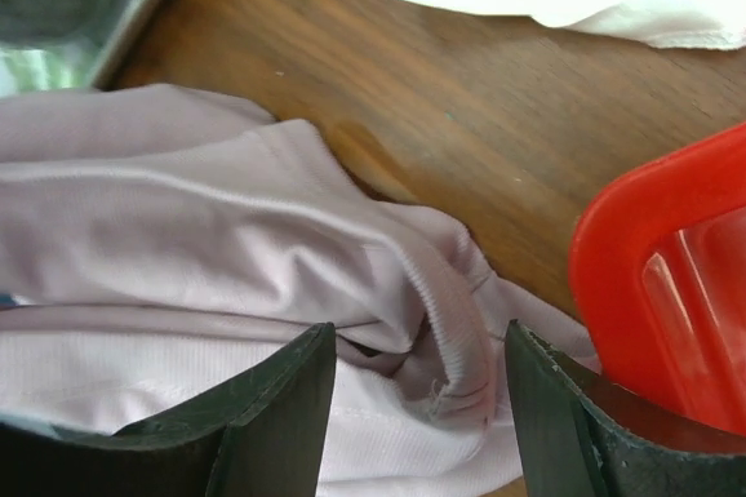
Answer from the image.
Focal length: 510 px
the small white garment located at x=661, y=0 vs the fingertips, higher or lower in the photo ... higher
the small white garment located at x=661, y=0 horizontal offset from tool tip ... 67 mm to the right
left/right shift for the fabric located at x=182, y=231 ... 85 mm to the left
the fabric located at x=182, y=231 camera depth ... 180 mm
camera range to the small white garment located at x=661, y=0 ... 139 mm
